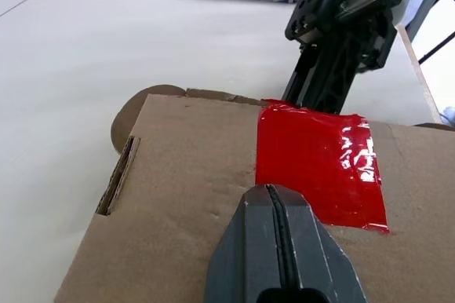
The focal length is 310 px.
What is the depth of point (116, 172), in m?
0.108
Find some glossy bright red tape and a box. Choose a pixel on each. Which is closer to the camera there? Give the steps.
Glossy bright red tape: at (318, 155), depth ~ 12.1 cm
Box: at (132, 289), depth ~ 8.3 cm
Depths: 8.3 < 12.1
Closer to the camera: box
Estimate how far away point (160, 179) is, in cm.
10.9
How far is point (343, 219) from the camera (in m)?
0.104
